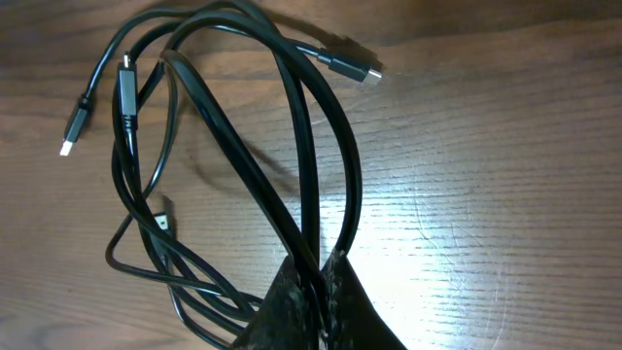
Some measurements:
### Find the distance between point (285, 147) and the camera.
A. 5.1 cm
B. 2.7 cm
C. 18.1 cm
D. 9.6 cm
C. 18.1 cm

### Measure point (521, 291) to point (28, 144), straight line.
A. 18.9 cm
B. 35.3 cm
B. 35.3 cm

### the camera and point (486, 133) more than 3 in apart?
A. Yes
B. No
A. Yes

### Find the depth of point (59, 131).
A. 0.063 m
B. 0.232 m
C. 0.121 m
B. 0.232 m

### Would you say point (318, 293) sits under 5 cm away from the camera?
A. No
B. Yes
A. No

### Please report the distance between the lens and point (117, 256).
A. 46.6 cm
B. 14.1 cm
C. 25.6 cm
C. 25.6 cm

